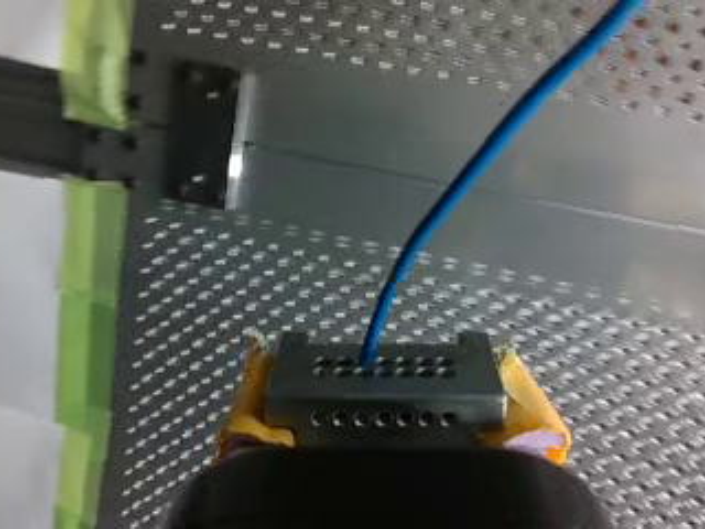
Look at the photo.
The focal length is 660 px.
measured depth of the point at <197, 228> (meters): 0.51
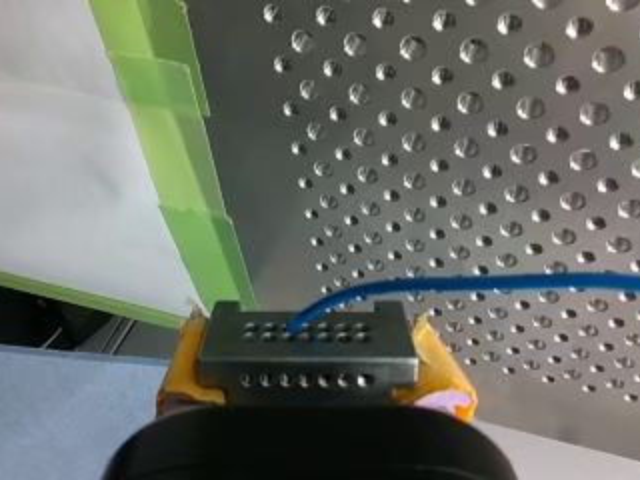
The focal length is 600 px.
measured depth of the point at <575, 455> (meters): 0.38
